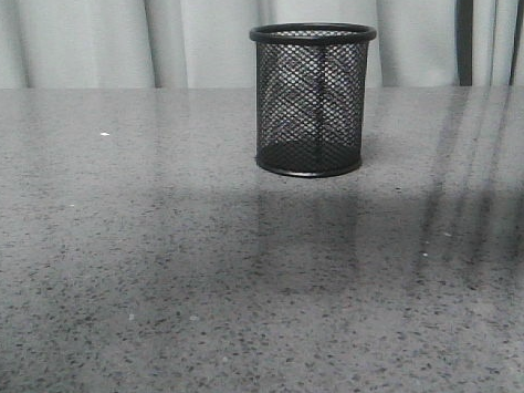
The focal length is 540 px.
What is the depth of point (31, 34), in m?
0.691
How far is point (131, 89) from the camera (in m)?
0.671
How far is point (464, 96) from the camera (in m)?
0.804
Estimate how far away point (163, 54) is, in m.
0.705
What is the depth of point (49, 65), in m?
0.703
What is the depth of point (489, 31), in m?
0.659
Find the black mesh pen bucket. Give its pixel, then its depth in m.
(316, 133), 0.371 m
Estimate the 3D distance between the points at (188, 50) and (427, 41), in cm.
30.0
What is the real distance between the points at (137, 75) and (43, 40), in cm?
14.0
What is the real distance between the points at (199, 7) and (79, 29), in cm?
16.8
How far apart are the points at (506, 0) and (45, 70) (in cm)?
57.8
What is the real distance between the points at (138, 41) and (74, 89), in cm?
11.8
